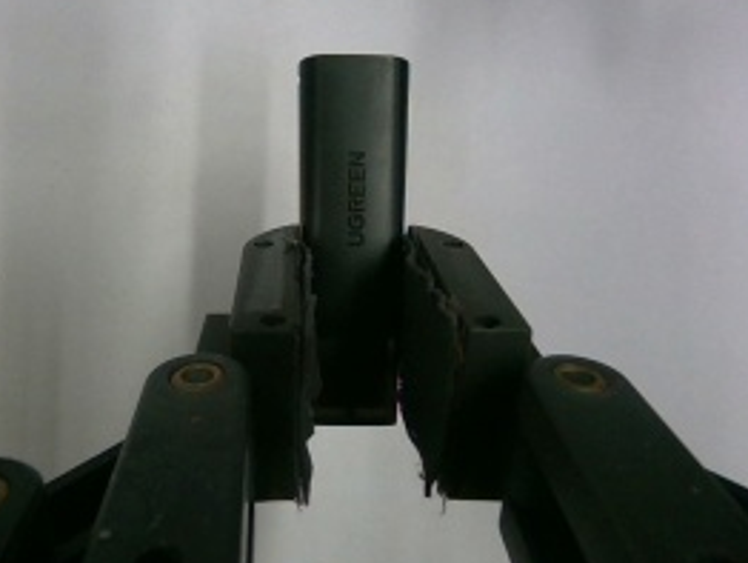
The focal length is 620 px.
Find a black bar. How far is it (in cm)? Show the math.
Location: (349, 84)
Edge pixels: (354, 55), (354, 421)
Span in the image = 421 - 55 = 366 px
Physical span ~ 5.2 cm
Distance from the camera = focal length * physical span / span in the image = 620 * 5.2 / 366 = 8.8 cm
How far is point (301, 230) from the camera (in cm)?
9.5
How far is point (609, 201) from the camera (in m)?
0.18
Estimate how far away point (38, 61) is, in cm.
17.2
